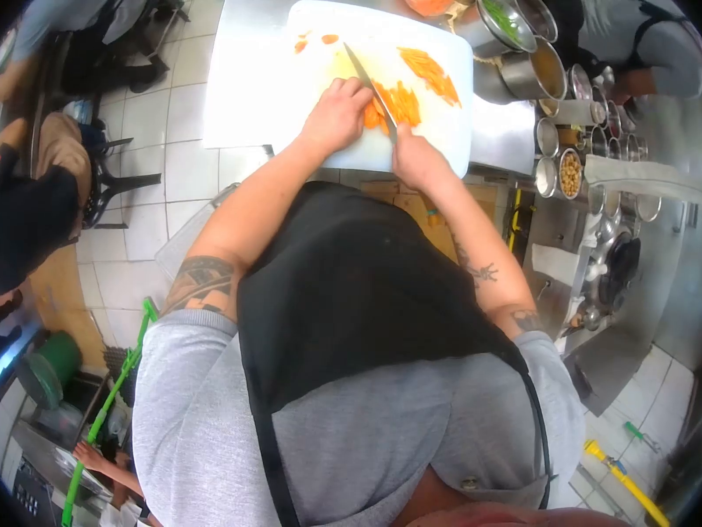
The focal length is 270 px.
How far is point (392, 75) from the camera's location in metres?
0.41

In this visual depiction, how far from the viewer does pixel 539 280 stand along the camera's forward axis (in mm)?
1167

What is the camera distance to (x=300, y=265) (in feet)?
0.76

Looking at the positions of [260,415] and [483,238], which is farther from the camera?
[483,238]

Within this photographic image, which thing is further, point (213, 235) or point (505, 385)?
point (213, 235)

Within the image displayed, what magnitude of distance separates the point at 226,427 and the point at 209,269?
15.5 cm

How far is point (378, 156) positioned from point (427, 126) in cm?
11.4

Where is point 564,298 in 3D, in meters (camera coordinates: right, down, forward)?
(1.168, 0.196, 1.126)

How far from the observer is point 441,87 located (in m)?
0.43

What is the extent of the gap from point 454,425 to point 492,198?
64.04 inches

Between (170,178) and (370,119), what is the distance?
44.15 inches

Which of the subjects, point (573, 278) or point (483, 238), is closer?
point (483, 238)

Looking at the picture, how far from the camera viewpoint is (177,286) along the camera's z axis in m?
0.22

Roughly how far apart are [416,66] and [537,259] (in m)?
1.20

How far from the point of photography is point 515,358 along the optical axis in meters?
0.20

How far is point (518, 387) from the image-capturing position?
0.583 ft

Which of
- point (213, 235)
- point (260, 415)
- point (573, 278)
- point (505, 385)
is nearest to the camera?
point (260, 415)

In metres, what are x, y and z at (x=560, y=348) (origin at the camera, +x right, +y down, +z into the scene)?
(1.061, 0.434, 1.013)

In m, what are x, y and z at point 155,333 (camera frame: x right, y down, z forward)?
(-0.162, 0.058, 0.174)

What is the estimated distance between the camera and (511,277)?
13.37 inches

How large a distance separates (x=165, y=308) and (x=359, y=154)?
0.40 meters

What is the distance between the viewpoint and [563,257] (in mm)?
1019

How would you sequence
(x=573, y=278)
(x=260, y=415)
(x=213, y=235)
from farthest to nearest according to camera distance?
(x=573, y=278), (x=213, y=235), (x=260, y=415)
